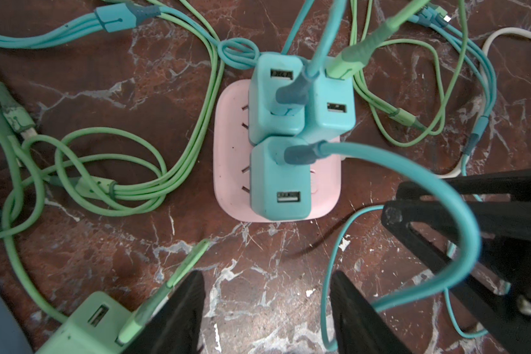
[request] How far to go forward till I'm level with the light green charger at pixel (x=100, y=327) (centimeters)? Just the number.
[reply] 0.8
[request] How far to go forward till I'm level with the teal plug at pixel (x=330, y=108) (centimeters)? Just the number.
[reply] 5.9
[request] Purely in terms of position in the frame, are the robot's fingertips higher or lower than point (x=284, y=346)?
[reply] higher
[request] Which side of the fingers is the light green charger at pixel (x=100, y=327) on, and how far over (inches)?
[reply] 3.6 to the left
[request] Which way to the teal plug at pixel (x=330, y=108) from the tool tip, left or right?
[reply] right
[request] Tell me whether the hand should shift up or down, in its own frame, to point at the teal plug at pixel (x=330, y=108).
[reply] up
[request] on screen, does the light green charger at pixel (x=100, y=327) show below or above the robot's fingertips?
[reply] below
